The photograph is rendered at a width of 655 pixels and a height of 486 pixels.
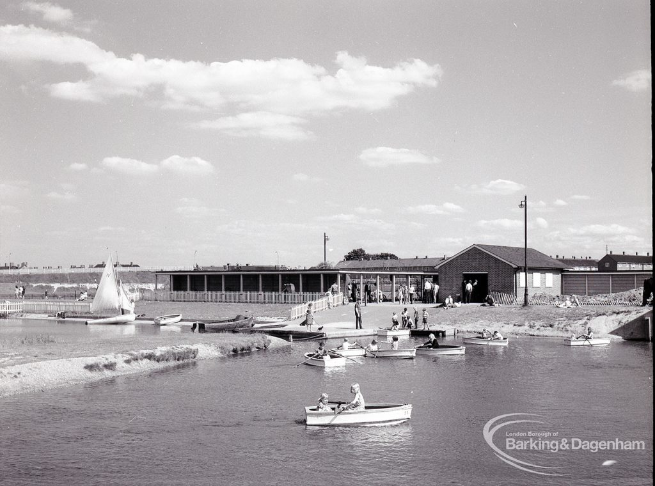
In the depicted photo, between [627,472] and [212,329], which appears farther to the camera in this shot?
[212,329]

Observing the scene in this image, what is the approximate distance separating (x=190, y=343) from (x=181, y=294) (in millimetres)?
31166

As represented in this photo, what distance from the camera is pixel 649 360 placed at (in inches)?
1329

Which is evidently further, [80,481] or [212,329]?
[212,329]

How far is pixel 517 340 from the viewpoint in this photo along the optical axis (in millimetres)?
43719

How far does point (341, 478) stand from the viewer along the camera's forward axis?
53.2ft

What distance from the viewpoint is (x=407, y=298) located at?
58.1m

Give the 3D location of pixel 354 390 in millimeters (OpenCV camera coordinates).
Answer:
(890, 4827, 20922)

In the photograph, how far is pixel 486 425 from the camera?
829 inches

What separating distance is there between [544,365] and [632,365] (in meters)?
4.35

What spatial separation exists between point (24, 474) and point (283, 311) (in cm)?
4062

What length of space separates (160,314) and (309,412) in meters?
46.3

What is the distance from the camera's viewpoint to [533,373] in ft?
99.2

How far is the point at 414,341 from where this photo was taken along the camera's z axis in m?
43.7

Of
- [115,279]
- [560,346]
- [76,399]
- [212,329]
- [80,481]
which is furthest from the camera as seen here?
[115,279]

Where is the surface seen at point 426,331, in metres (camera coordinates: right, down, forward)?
(7.23, 6.44, 46.47)

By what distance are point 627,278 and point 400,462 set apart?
44466 mm

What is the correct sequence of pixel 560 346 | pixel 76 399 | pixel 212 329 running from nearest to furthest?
1. pixel 76 399
2. pixel 560 346
3. pixel 212 329

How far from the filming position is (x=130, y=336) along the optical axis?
45281 millimetres

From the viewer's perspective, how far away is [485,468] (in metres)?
17.0

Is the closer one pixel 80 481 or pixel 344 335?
pixel 80 481

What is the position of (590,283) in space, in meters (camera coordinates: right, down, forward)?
(23.57, 3.64, 57.22)

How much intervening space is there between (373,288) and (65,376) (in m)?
53.2
